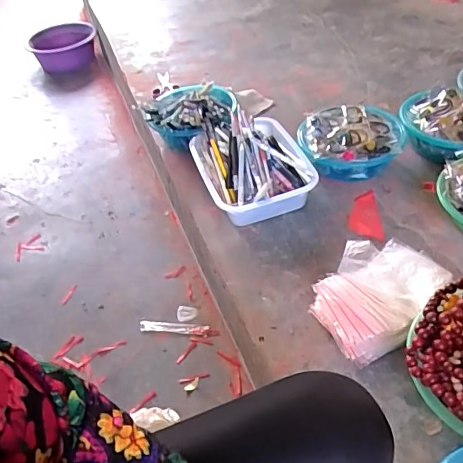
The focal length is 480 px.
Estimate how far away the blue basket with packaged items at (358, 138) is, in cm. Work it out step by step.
Edge pixels: (297, 140), (407, 140)
Real size: about 23.6 cm
Size in the image = 407 - 297 = 110 px
Depth = focal length * real size / size in the image = 480 * 23.6 / 110 = 103.0 cm
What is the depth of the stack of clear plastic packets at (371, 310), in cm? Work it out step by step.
Edge pixels: (422, 252), (343, 355)
Real size: about 21.2 cm
Size in the image = sqrt((422 - 343)^2 + (355 - 252)^2) = 130 px
Depth = focal length * real size / size in the image = 480 * 21.2 / 130 = 78.3 cm
